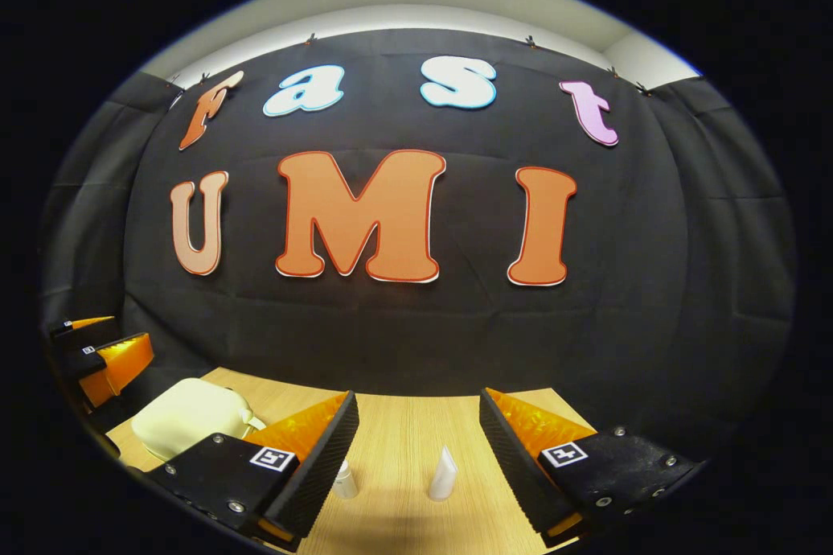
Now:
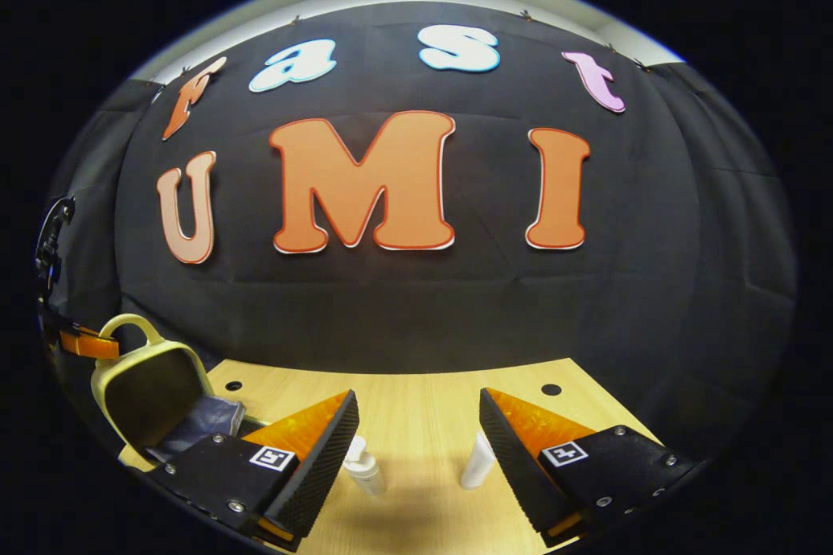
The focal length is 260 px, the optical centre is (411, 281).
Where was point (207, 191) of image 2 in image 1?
[217, 208]
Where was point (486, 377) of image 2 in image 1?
[466, 403]
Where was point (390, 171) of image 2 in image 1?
[384, 208]
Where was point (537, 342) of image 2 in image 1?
[517, 371]
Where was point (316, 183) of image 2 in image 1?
[317, 214]
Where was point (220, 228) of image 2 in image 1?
[227, 245]
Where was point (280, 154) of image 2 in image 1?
[286, 183]
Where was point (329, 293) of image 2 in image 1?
[321, 315]
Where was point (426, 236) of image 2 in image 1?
[413, 270]
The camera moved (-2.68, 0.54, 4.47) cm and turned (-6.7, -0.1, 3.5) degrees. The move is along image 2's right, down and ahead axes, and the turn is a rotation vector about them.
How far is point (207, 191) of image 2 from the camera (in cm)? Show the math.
In image 1: (217, 208)
Lens distortion: too large to triangulate
Depth: about 42.3 cm
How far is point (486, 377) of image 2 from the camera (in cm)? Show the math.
In image 1: (466, 403)
Lens distortion: too large to triangulate
Depth: about 62.8 cm
